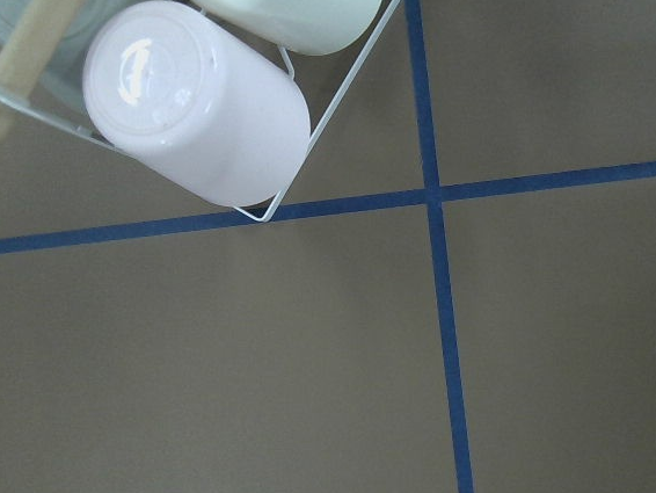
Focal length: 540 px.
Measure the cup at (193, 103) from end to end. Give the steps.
Actual size ≈ 9.8 cm
Edges: (96, 38), (296, 171)
Size in pixels = sqrt((296 - 96)^2 + (171 - 38)^2) = 240 px
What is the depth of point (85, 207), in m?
0.358
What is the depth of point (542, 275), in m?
0.344
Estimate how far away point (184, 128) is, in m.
0.201
